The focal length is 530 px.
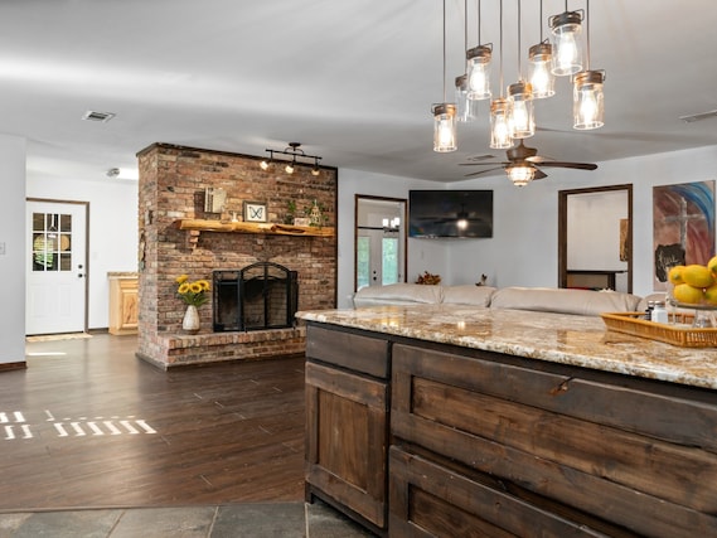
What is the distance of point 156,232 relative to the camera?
221 inches

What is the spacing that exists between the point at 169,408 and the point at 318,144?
321cm

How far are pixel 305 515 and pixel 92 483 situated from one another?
1104 mm

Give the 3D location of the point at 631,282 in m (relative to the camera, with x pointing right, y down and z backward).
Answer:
(3.33, 0.17, -6.59)

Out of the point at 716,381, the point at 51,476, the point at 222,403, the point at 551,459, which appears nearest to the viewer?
the point at 716,381

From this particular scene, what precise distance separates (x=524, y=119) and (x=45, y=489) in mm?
2835

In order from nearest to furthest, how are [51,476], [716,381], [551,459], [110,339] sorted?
[716,381] → [551,459] → [51,476] → [110,339]

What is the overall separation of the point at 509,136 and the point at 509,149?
190 centimetres

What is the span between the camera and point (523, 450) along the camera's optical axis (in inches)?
59.9

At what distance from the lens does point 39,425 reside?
344 centimetres

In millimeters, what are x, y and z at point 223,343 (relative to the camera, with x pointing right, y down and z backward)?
(-1451, 798, -5678)

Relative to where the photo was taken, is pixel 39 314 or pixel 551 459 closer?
pixel 551 459

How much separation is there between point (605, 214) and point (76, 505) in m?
8.92

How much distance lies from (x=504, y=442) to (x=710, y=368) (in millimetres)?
580

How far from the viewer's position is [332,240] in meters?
7.11

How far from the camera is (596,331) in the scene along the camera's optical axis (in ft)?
5.96

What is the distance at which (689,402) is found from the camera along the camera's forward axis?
1180 millimetres

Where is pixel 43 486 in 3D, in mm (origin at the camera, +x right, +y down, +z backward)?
(-1505, 1041, -2499)

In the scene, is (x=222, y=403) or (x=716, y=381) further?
(x=222, y=403)

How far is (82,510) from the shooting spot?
7.45ft

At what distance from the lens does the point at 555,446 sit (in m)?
1.43

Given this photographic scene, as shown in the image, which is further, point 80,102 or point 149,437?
point 80,102

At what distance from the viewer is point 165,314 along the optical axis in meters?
5.63
